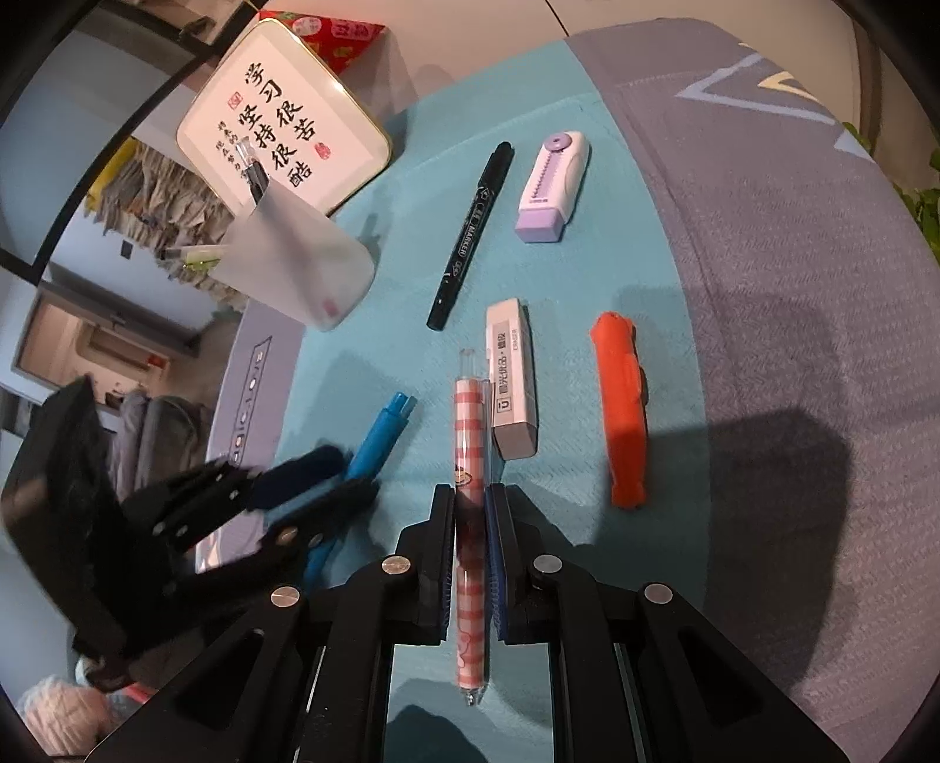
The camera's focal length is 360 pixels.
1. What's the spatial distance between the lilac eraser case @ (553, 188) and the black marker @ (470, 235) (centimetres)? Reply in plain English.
Around 5.2cm, point to point.
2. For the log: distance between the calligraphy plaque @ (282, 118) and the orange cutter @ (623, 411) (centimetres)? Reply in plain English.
Around 38.9cm, point to point.
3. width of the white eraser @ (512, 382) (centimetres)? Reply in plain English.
Best guess: 1.7cm.
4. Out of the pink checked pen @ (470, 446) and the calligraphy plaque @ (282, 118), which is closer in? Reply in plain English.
the pink checked pen
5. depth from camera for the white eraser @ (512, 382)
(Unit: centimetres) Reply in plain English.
Around 13.3cm.
